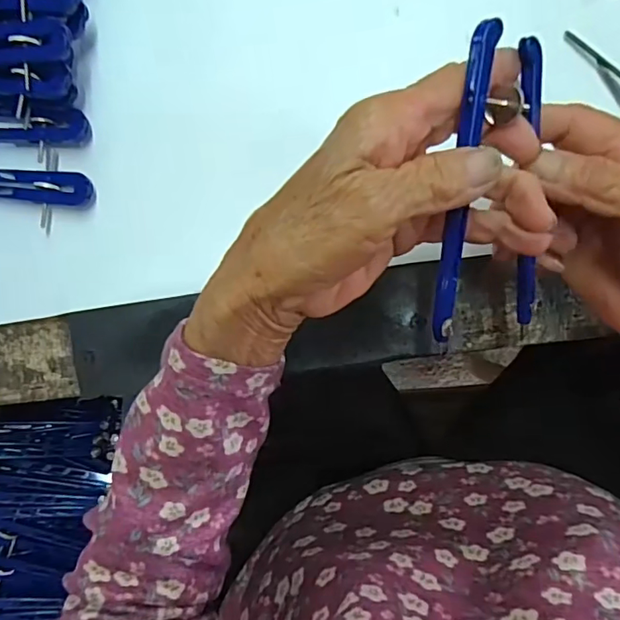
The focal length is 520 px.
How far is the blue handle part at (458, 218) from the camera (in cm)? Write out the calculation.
Endpoints: (490, 18), (433, 338)
Actual span ≈ 12.6 cm
Span in the image = √((490 - 433)² + (338 - 18)²) = 325 px
Depth = focal length · actual span / span in the image = 520 · 12.6 / 325 = 20.2 cm
